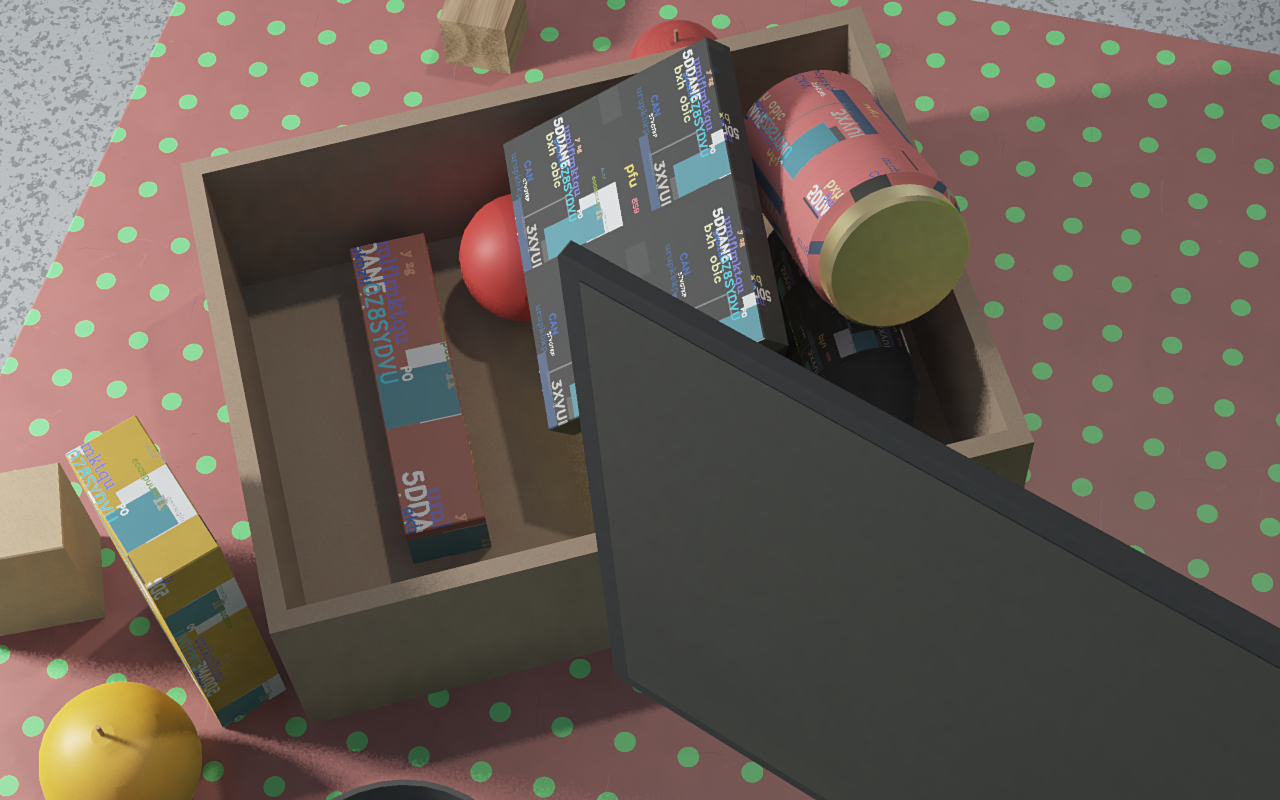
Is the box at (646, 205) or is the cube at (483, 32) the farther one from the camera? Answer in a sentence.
Seen from the camera, of the box at (646, 205) and the cube at (483, 32) the further one is the cube.

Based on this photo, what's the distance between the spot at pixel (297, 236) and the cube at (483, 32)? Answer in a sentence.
In the real scene, the spot at pixel (297, 236) and the cube at (483, 32) are separated by 0.2 m, point to point.

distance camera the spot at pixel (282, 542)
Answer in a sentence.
From where the picture was taken, the spot at pixel (282, 542) is about 1.2 m away.

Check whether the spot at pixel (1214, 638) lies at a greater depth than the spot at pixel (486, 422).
no

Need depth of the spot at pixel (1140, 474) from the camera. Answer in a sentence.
The estimated depth of the spot at pixel (1140, 474) from the camera is 1.3 m.

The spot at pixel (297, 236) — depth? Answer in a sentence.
The spot at pixel (297, 236) is at a depth of 1.3 m.

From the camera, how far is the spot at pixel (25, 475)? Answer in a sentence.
The depth of the spot at pixel (25, 475) is 1.2 m.

